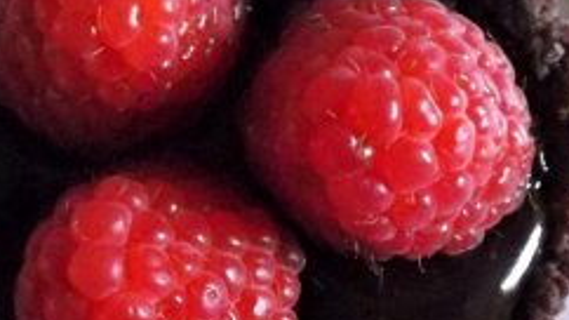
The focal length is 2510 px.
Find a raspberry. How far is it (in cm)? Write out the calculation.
Location: (389, 125)
Edge pixels: (269, 55), (520, 198)
Apparent size = sqrt((520 - 269)^2 + (198 - 55)^2) = 289 px
True size ≈ 2.2 cm
Depth = focal length * true size / apparent size = 2510 * 2.2 / 289 = 19.1 cm
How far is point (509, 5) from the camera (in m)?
0.212
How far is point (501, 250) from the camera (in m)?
0.207
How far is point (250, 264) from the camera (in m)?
0.192
